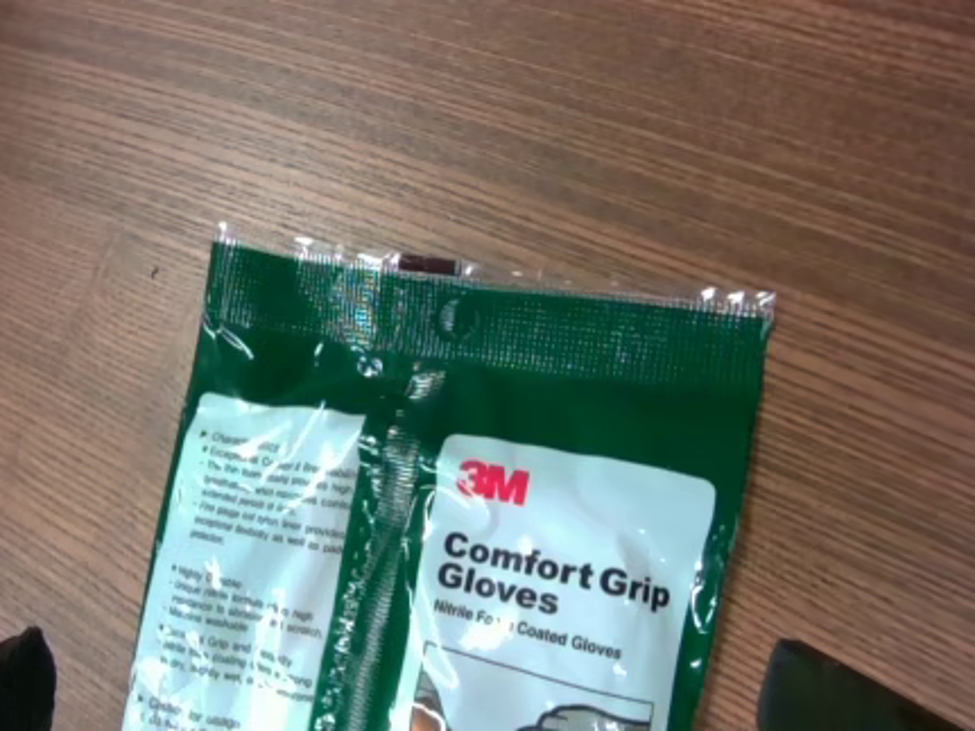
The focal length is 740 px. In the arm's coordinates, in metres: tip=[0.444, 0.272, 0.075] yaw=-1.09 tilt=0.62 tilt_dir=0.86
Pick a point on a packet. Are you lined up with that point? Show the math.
Packet: pixel (455, 483)
Going straight down, the gripper lands at: (487, 610)
Offset right in the image ≈ -0.007 m
Offset up in the image ≈ 0.027 m
Image right, in the arm's axes = (cos(yaw), sin(yaw)) = (cos(-1.09), sin(-1.09)) = (0.462, -0.887)
Image up, in the arm's axes = (-sin(yaw), cos(yaw)) = (0.887, 0.462)
Move = offset right × image right + offset up × image up = -0.007 × (0.462, -0.887) + 0.027 × (0.887, 0.462) = (0.021, 0.019) m
New position = tip + move = (0.444, 0.272) + (0.021, 0.019) = (0.465, 0.291) m
Distance to move = √(0.021² + 0.019²) = 0.028 m
Lined up (within 0.02 m)? 0.028 ≥ 0.02, so no
